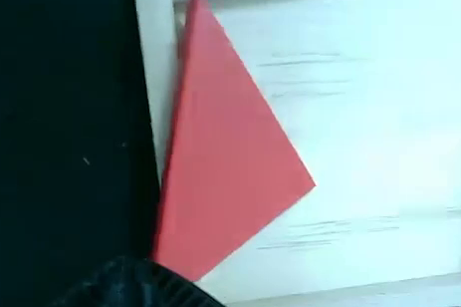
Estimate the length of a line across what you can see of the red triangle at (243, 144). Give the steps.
Actual size ≈ 4.1 cm
Edges: (170, 134), (296, 152)
Apparent size = √((296 - 170)² + (152 - 134)²) = 127 px
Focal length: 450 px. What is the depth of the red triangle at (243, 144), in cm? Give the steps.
Depth = focal length · actual size / apparent size = 450 · 4.1 / 127 = 14.5 cm
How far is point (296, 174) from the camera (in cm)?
14.8
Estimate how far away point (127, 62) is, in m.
0.137
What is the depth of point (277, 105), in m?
0.144
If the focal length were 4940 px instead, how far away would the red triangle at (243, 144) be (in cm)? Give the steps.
Depth = focal length · actual size / apparent size = 4940 · 4.1 / 127 = 159.5 cm
